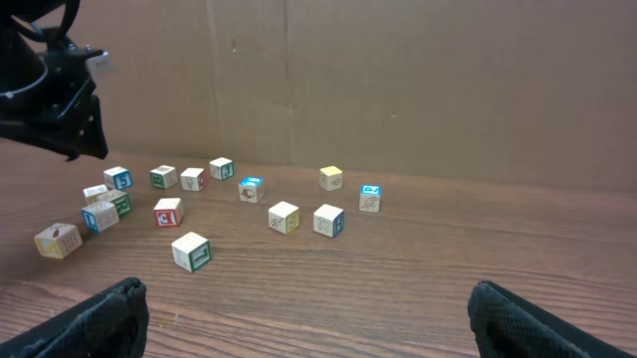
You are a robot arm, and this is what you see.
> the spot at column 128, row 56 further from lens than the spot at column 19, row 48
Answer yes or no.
yes
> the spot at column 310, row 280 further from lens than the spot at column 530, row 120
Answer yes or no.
no
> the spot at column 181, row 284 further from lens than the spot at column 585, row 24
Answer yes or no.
no
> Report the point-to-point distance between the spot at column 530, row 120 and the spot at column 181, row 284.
~22.9 inches
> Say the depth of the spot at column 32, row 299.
~13.1 inches
